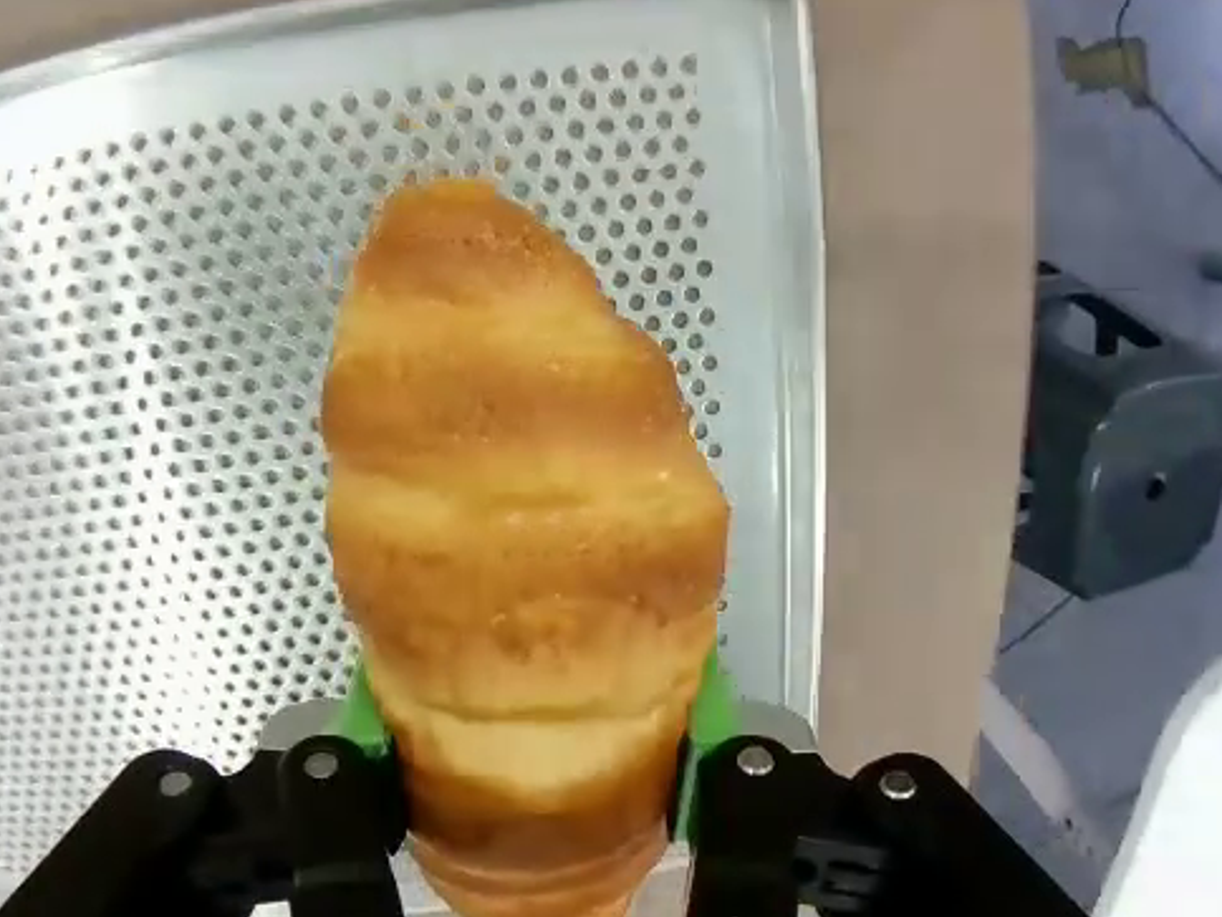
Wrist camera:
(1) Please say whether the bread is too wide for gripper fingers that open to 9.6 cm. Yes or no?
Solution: no
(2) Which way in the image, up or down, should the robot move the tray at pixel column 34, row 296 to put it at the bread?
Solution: down
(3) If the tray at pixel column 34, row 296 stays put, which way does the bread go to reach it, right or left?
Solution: left
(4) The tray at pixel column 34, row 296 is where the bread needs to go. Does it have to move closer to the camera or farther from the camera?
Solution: farther
